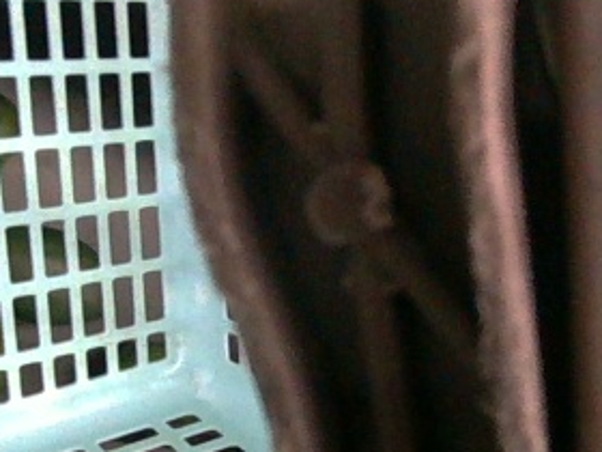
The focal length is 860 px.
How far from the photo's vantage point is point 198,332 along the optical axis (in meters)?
0.365

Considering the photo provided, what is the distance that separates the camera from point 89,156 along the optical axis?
0.333 metres

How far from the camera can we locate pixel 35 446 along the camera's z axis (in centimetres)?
32.8

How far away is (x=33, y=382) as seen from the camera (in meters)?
0.332

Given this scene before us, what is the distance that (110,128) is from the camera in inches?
13.31

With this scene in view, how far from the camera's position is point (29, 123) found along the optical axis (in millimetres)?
316

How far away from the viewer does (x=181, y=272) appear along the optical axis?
0.359 metres

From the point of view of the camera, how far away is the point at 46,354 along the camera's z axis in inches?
13.02

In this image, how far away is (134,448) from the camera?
1.076 feet

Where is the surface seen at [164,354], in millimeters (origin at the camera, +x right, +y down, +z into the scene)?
(-57, 54, 364)

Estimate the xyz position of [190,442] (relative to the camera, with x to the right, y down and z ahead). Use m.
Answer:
(-0.042, 0.084, 0.331)
